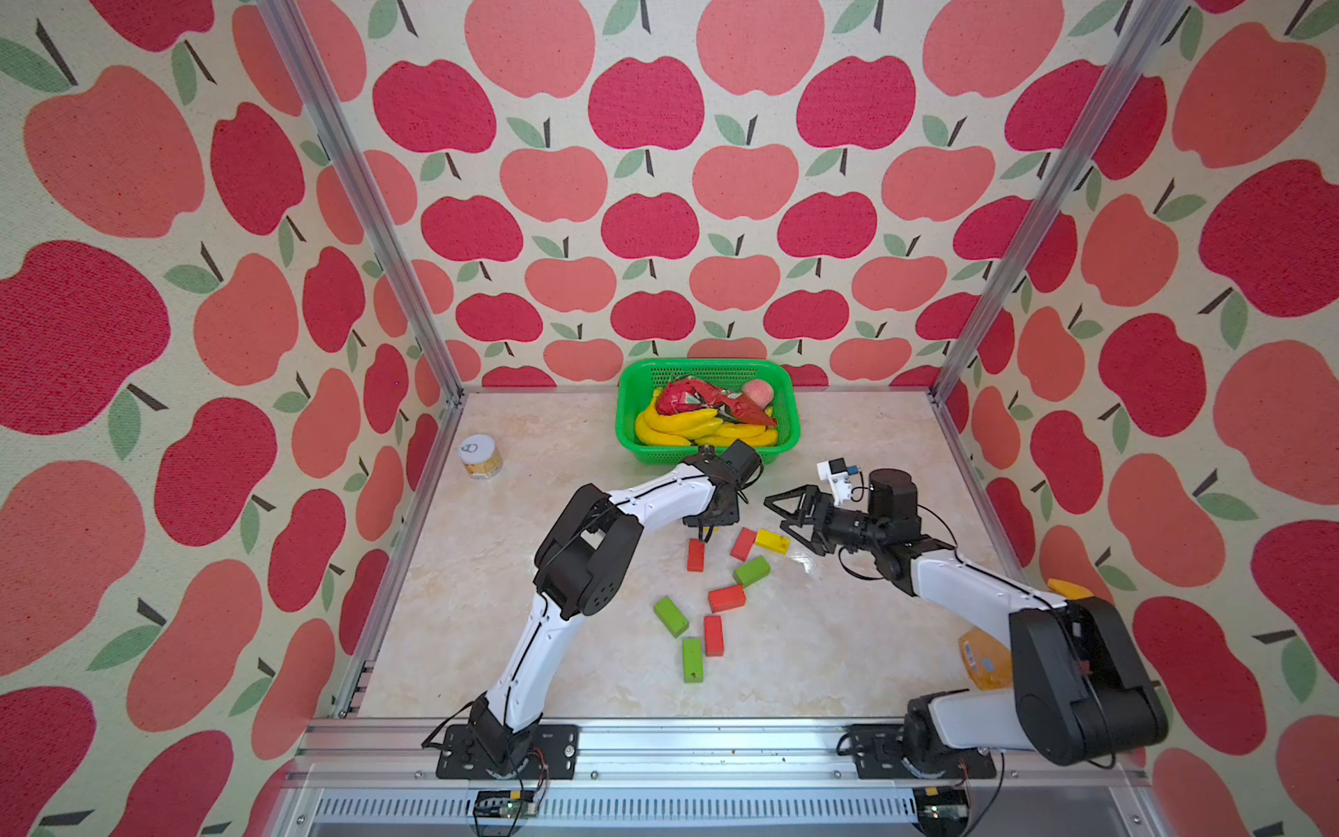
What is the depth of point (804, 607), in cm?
90.2
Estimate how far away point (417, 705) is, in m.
0.803
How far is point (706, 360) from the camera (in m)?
1.162
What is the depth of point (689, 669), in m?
0.817
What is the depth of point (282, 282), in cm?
72.2
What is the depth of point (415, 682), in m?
0.823
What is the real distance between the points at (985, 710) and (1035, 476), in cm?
54.5
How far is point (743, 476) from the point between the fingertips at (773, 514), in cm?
9.1
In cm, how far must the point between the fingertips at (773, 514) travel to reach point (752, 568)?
12.8
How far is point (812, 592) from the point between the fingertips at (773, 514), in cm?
17.8
